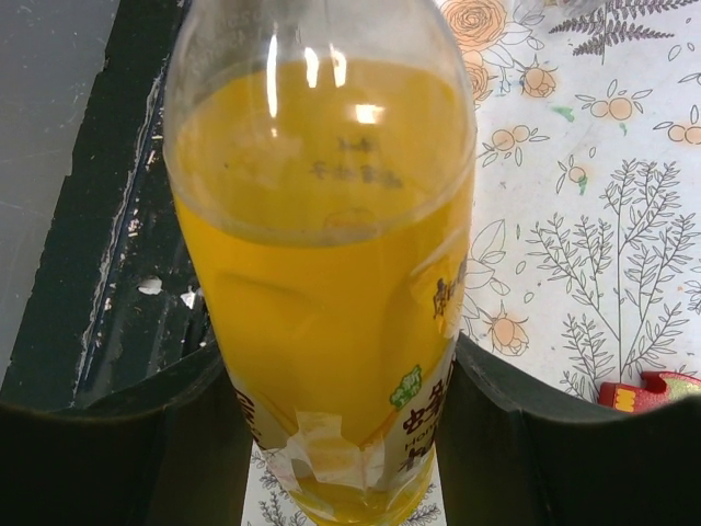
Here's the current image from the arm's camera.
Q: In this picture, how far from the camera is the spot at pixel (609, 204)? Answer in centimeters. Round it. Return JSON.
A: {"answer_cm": 21}
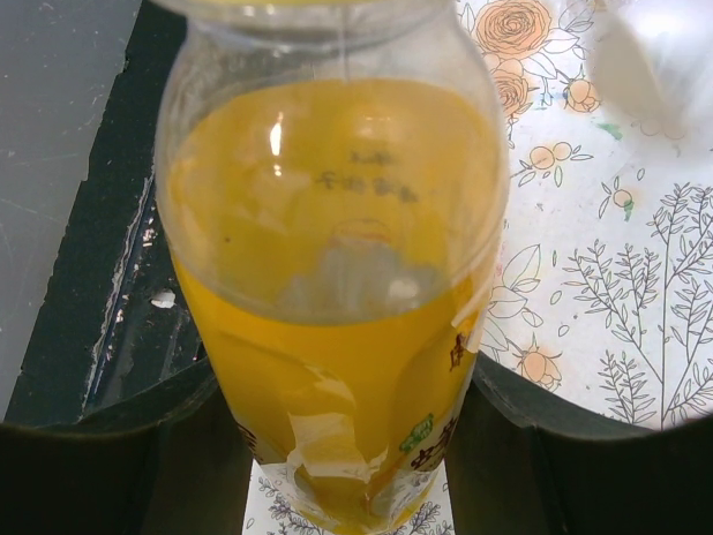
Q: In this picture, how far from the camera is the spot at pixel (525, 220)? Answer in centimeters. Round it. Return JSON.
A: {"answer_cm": 22}
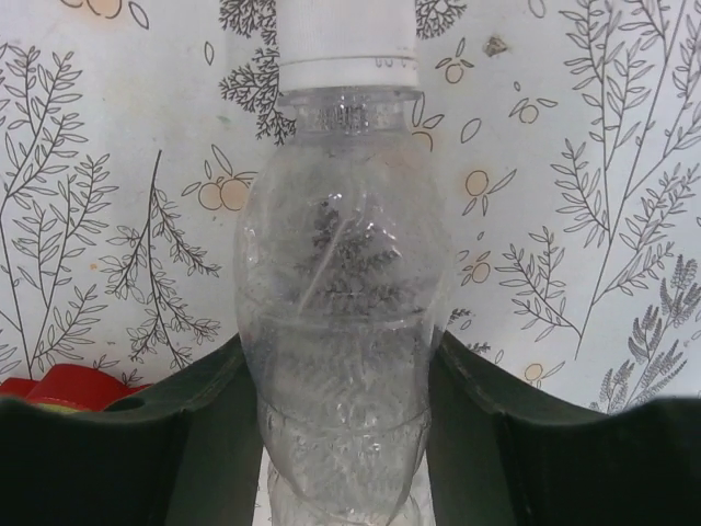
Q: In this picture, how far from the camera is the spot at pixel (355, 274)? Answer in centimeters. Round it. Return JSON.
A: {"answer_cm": 11}
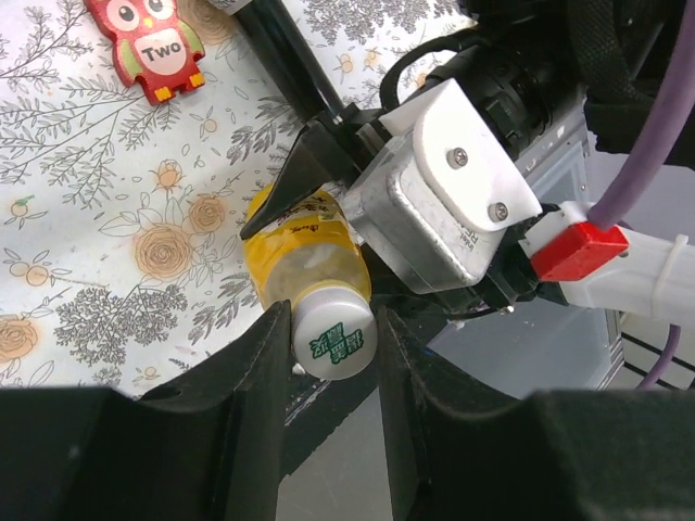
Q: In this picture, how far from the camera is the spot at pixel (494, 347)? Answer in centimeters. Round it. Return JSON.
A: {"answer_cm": 58}
